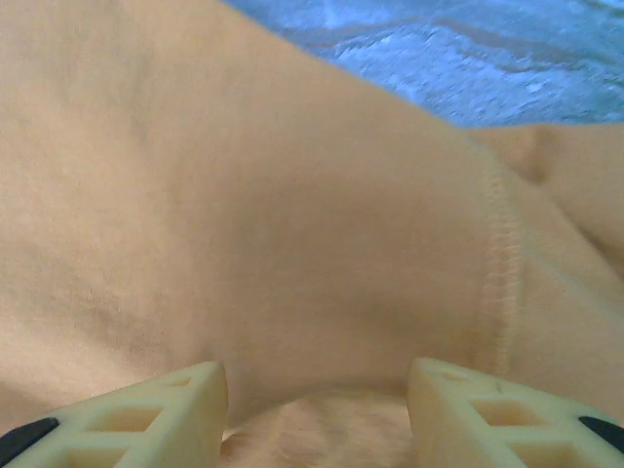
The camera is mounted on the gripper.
(1) Moving the stitched hem toward the fabric at x=215, y=197: is that a move to the left or to the right in this view?
Solution: left
(2) In the image, to move the fabric at x=215, y=197 to the stitched hem, is the direction down or up?
Solution: down
